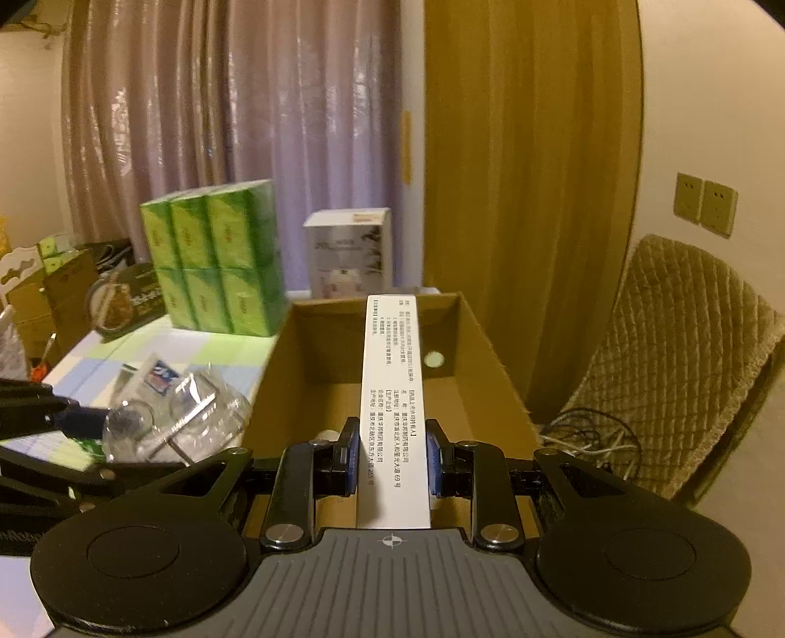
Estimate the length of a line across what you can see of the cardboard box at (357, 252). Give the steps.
Real span ≈ 14.4 cm
Opposite edges: (308, 255), (392, 250)
Span in pixels = √((392 − 308)² + (255 − 250)²) = 84 px
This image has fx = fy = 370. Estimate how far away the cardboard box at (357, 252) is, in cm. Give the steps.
Distance from the camera = focal length × real span / span in pixels = 370 × 14.4 / 84 = 63.4 cm
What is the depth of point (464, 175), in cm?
66.9
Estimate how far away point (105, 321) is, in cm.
59.8
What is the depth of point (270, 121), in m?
1.310
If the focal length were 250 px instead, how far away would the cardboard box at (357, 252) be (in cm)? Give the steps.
Distance from the camera = focal length × real span / span in pixels = 250 × 14.4 / 84 = 42.9 cm
